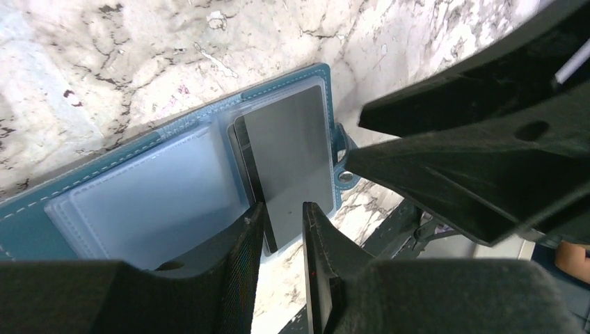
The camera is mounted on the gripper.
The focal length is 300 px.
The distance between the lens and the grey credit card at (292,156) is 6 inches.
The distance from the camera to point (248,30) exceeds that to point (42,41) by 2 inches.
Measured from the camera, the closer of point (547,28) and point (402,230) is point (547,28).
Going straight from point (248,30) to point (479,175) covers 5 inches.
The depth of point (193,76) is 5 inches.
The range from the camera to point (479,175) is 5 inches.
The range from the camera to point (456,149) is 5 inches.
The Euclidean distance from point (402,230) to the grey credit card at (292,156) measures 9 inches.
